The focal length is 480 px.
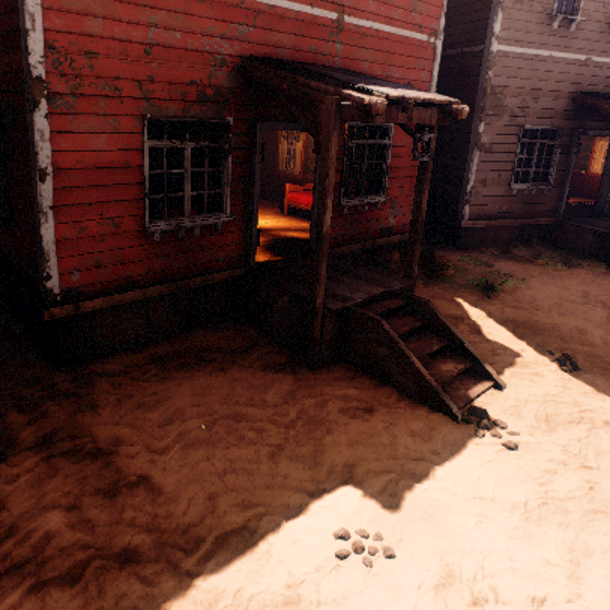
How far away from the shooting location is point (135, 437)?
5.15 meters

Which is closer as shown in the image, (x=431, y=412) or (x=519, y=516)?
(x=519, y=516)

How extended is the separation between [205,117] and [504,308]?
6120 mm

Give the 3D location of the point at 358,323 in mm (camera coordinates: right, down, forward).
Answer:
(689, 216, 6767)

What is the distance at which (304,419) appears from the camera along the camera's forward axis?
579cm

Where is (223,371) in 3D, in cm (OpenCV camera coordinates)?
(-113, 87, 655)

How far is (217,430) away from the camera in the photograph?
5.42m

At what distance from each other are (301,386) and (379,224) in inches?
191

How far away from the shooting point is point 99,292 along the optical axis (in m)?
6.10

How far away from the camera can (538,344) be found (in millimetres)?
8105

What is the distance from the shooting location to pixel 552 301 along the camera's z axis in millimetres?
9594

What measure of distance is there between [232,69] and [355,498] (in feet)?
18.2

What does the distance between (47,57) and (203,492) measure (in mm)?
4758

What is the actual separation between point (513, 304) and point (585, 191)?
36.6ft

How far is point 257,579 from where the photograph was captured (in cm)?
390

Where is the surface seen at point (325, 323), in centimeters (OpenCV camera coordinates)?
(24, 22, 665)

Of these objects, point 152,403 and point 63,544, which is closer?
point 63,544

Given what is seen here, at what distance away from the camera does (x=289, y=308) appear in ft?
23.2

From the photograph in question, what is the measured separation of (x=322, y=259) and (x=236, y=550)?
3.41 metres

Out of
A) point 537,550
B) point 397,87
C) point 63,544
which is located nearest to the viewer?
point 63,544

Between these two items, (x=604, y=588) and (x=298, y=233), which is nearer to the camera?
(x=604, y=588)

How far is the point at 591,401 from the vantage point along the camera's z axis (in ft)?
22.4

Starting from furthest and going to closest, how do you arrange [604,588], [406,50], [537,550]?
[406,50], [537,550], [604,588]
